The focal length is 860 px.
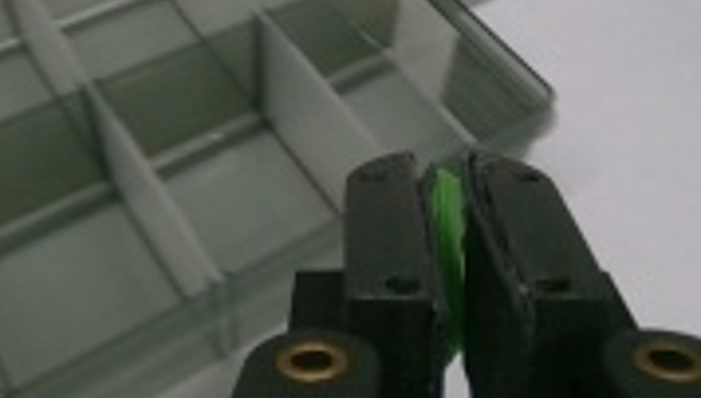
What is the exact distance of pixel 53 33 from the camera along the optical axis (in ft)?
0.70

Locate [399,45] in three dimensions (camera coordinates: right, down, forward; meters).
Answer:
(0.015, -0.047, 0.263)

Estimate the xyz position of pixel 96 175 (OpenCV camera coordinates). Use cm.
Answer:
(-6.9, -0.7, 23.2)

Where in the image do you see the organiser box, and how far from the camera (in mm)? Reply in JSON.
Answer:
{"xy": [9, 61], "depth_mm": 259}

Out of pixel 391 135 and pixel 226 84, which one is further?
pixel 391 135

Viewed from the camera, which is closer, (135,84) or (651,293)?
(135,84)

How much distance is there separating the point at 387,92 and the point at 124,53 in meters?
0.08

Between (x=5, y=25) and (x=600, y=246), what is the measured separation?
18.8 centimetres

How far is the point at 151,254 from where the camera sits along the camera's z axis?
0.23 metres

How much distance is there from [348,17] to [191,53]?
0.168 ft

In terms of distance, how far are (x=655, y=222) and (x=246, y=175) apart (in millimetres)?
119

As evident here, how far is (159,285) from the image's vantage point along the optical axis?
22.2 centimetres

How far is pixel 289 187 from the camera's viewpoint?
0.24 metres

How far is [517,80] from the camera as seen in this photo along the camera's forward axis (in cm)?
22.1

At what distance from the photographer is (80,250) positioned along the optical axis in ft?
0.74

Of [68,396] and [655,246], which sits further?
[655,246]

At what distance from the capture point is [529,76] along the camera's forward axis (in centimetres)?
21.7

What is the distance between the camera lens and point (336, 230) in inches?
7.41
